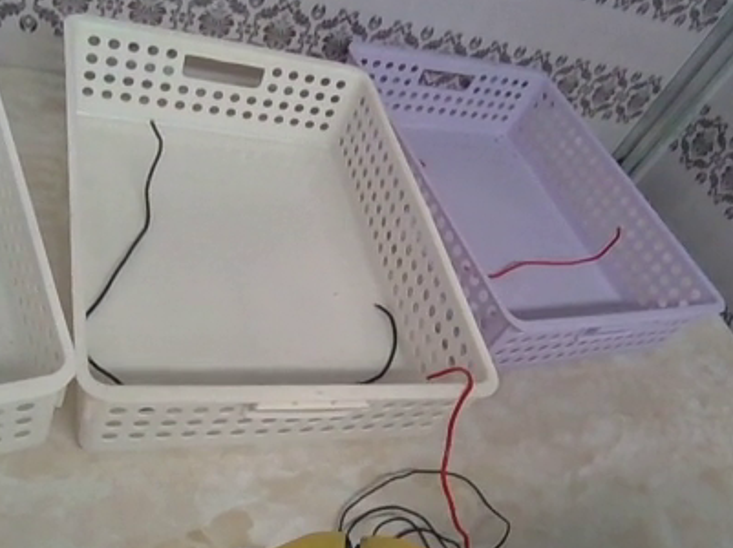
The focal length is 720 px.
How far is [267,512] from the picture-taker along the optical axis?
1.389ft

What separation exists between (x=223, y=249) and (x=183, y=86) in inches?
5.96

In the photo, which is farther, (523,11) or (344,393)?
(523,11)

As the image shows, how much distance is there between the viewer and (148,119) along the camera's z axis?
0.61 m

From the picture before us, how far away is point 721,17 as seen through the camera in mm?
838

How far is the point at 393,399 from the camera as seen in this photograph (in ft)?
1.36

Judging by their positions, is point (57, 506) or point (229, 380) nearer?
point (57, 506)

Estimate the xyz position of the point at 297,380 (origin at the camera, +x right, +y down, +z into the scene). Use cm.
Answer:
(-4.8, 7.4, 49.5)

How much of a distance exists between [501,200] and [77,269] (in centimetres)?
47.6

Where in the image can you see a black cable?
(134, 243)

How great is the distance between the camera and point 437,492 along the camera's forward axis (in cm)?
48.1

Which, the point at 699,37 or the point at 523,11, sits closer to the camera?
the point at 523,11

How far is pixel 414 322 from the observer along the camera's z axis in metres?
0.54

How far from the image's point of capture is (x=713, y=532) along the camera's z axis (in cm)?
55.8

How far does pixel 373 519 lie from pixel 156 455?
0.14m

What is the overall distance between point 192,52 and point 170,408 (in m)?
0.32

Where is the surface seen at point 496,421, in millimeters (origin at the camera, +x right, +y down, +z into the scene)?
(99, 112, 545)

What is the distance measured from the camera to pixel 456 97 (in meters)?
0.77
